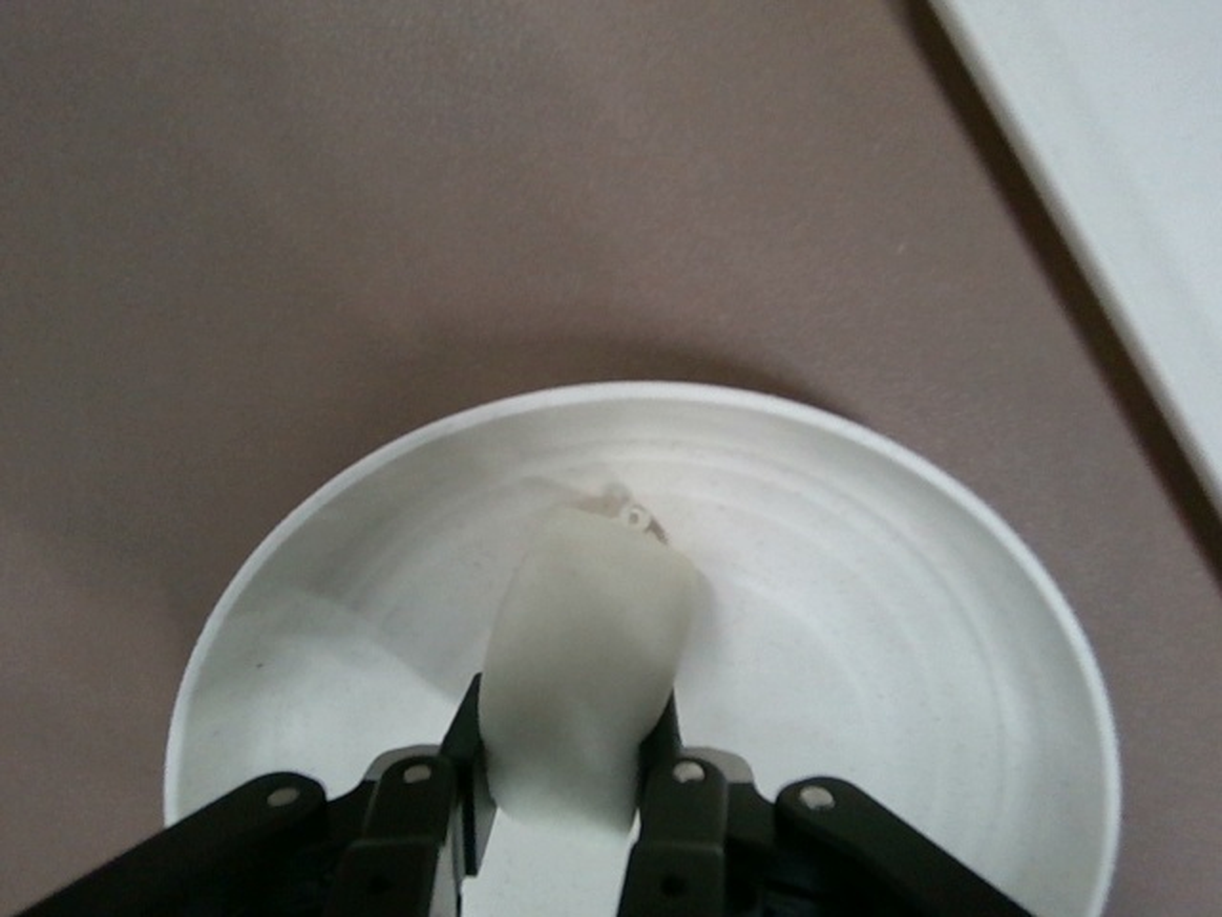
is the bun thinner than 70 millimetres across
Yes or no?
yes
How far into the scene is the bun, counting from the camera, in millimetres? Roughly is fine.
approximately 131 millimetres
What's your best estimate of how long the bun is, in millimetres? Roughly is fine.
approximately 56 millimetres
